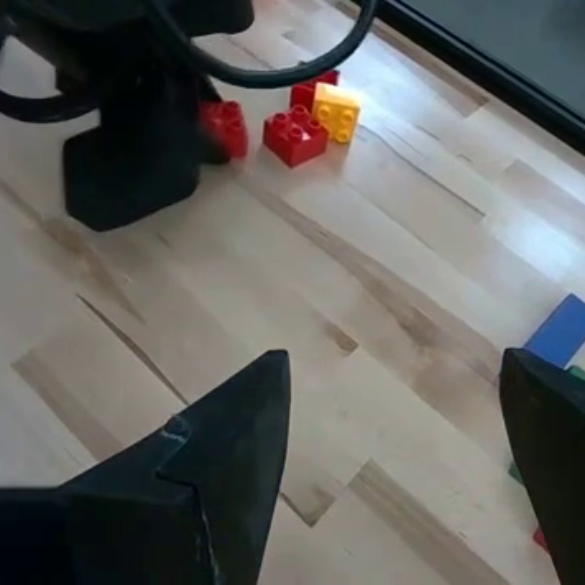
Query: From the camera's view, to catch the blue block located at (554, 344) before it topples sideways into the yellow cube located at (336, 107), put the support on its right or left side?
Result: left
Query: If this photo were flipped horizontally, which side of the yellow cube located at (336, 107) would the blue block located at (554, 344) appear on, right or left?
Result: left
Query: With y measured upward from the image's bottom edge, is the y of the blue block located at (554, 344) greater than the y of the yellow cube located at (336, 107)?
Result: no
